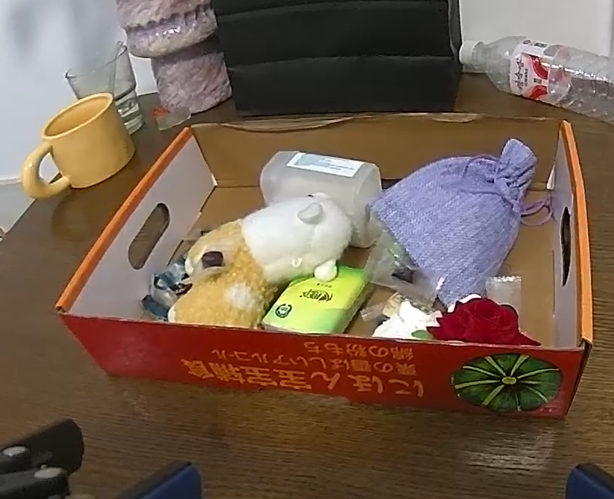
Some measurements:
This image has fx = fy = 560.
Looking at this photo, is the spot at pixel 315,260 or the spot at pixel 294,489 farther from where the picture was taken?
That's the spot at pixel 315,260.
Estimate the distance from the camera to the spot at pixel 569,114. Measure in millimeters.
Somewhere near 536 millimetres.
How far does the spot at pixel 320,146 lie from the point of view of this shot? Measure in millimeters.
I'd say 480 millimetres.
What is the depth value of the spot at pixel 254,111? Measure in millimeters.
Approximately 649 millimetres.
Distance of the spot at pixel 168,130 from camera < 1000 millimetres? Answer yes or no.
yes
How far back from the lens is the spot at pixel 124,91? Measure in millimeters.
681 millimetres.
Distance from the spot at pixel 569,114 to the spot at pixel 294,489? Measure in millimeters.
That's roughly 464 millimetres.
